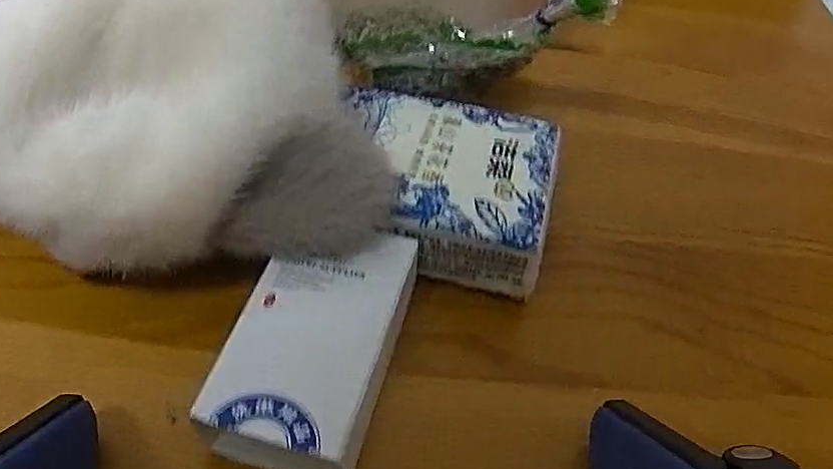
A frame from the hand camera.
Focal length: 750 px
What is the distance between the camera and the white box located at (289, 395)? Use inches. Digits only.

5.7

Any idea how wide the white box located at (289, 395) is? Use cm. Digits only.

3.3

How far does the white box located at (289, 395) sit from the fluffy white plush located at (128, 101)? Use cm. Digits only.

7.7

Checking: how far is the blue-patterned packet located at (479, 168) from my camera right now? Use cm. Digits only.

17.9

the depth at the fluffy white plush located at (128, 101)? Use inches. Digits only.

6.5

